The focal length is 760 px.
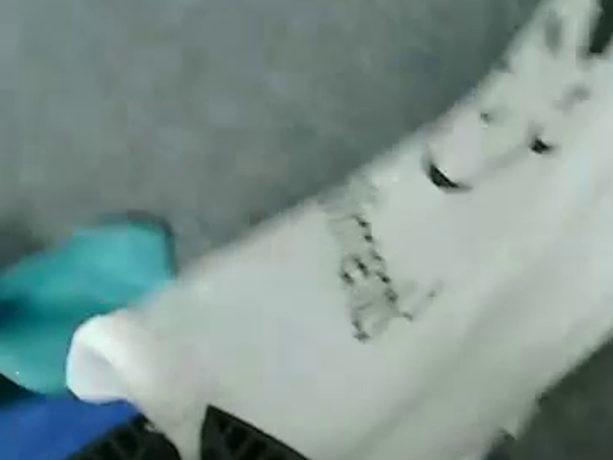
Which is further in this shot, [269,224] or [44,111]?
[44,111]

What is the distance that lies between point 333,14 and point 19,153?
15.3 cm

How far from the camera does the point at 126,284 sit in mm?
297

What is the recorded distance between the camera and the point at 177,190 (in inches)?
12.50

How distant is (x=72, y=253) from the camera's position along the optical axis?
0.975 ft

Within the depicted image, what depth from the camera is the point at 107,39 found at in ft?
1.16

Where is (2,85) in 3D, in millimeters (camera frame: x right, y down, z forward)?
(-145, -69, 362)

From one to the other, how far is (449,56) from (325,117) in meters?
0.05

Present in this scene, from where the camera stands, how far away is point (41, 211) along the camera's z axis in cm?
33.2

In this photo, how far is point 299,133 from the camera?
311 millimetres

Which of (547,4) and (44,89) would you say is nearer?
(547,4)

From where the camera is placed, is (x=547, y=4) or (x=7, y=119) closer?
(x=547, y=4)

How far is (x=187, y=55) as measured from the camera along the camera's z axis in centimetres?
33.9

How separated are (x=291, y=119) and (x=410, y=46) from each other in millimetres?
53

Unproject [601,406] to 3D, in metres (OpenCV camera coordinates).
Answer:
(0.093, 0.056, 0.251)

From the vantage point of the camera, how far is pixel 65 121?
1.131ft

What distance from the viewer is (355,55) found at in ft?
1.04

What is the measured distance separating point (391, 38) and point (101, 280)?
14.9 cm

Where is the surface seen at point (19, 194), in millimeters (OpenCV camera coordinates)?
(-129, -16, 338)

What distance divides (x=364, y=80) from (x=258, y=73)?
0.04m

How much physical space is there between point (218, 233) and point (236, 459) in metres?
0.20
